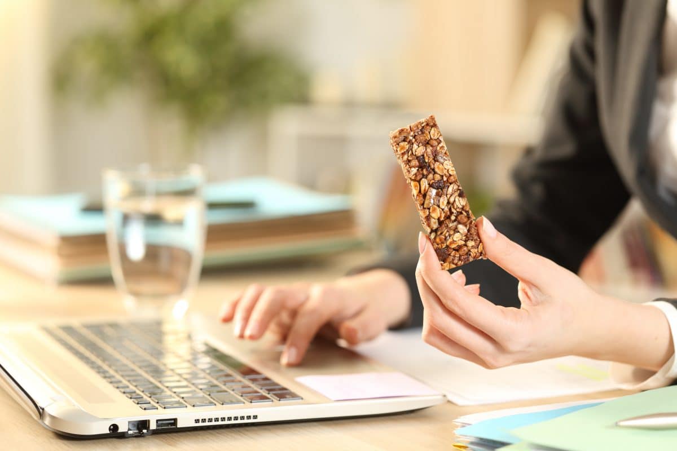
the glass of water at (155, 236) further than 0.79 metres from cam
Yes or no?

yes

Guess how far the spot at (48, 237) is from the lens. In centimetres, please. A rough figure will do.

Depth: 137 centimetres.

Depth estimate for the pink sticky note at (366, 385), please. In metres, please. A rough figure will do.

Around 0.94 metres.

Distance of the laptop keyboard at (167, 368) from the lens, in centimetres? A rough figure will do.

The depth is 98 centimetres.

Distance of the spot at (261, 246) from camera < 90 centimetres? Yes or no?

no

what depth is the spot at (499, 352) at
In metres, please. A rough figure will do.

The spot at (499, 352) sits about 0.86 metres away.

